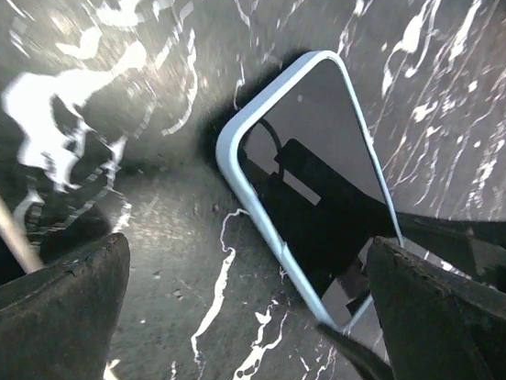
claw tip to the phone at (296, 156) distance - 5 cm
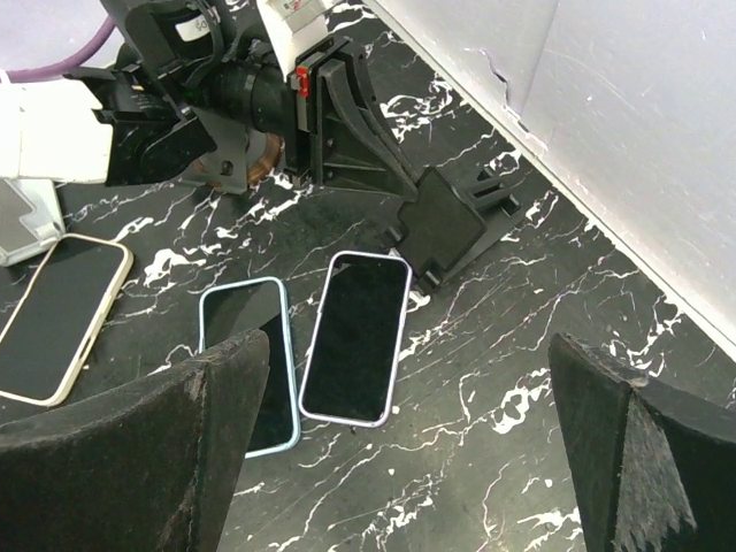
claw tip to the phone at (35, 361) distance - 44 cm
